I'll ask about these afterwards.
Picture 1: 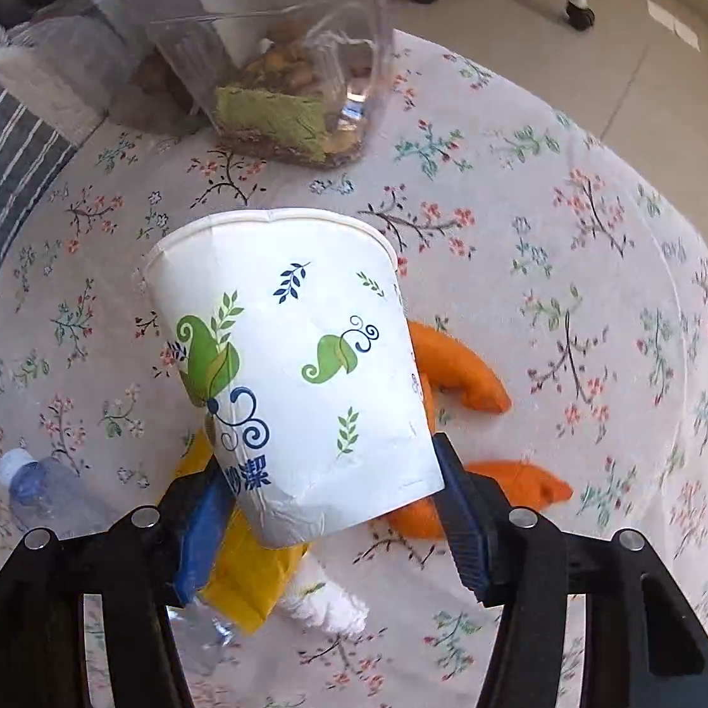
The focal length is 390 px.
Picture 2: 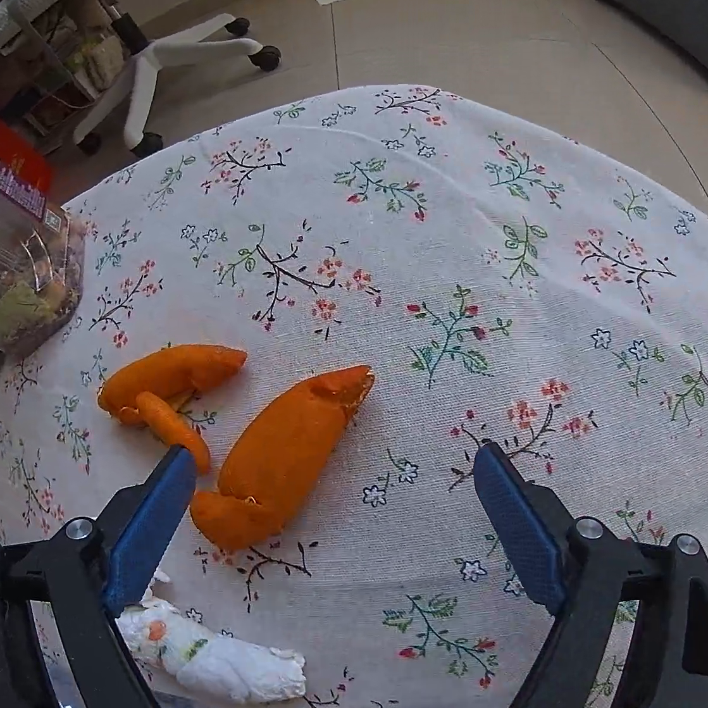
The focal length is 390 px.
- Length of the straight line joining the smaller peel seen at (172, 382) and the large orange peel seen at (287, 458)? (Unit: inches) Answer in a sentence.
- Measured point to point, the smaller peel seen at (172, 382) and the large orange peel seen at (287, 458) are 2.5 in apart.
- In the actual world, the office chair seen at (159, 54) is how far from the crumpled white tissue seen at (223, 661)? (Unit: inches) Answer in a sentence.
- The 3D distance between the office chair seen at (159, 54) and the crumpled white tissue seen at (223, 661) comes to 39.7 in.
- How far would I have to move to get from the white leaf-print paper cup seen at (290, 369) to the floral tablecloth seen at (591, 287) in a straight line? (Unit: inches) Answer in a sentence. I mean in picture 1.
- The distance from the white leaf-print paper cup seen at (290, 369) to the floral tablecloth seen at (591, 287) is 6.8 in.
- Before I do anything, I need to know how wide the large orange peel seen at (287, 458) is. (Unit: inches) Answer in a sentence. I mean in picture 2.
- In reality, the large orange peel seen at (287, 458) is 1.2 in wide.
